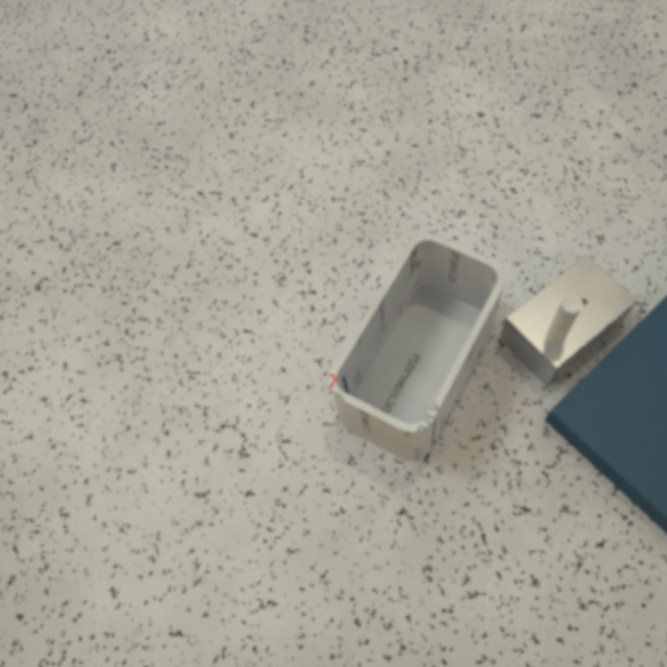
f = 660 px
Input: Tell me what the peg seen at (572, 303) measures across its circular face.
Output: Roughly 0.4 inches
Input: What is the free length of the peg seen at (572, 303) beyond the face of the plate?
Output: Roughly 1.4 inches
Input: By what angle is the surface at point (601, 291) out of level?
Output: Roughly 0°
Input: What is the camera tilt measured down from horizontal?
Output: Roughly 64°
